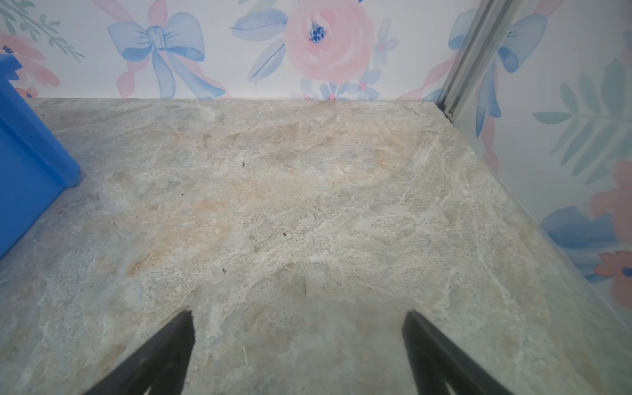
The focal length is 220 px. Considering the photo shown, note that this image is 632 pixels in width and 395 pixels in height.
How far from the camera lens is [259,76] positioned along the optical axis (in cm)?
37.5

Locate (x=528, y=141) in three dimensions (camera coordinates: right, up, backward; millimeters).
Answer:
(292, 66, -286)

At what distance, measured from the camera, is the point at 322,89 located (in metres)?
0.390

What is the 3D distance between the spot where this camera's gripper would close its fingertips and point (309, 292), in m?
0.087

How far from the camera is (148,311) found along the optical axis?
0.168m

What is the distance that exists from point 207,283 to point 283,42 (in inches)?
13.27

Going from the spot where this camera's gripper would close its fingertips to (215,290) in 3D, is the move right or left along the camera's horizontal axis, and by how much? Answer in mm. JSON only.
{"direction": "left", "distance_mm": 69}

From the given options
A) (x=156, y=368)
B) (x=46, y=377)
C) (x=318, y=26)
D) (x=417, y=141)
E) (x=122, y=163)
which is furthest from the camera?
(x=318, y=26)

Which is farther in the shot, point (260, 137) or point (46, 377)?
point (260, 137)

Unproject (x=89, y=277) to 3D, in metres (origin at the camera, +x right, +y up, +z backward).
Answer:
(-0.176, -0.063, -0.183)

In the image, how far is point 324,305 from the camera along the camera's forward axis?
17.2cm

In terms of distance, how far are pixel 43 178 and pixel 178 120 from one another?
6.33 inches

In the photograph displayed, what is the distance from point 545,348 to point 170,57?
0.521 meters

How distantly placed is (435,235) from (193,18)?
1.343 ft

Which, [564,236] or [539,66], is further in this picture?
[539,66]

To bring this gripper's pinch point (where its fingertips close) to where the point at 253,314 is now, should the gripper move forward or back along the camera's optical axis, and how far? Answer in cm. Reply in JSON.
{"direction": "forward", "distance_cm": 7.3}

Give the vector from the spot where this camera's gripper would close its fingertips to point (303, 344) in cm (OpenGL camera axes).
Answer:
(0.2, -4.7, -6.1)

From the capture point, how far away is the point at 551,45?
26.0 centimetres

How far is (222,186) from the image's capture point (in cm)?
24.9

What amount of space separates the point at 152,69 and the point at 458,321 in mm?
493

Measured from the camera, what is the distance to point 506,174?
316 mm

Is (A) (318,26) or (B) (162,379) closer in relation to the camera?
(B) (162,379)

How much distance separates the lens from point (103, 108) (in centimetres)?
35.7

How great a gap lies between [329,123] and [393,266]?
216 millimetres

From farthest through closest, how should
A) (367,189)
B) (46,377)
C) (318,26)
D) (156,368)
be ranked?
(318,26) → (367,189) → (46,377) → (156,368)

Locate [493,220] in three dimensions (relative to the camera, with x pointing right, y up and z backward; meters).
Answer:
(0.193, -0.023, -0.223)

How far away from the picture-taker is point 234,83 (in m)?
0.379
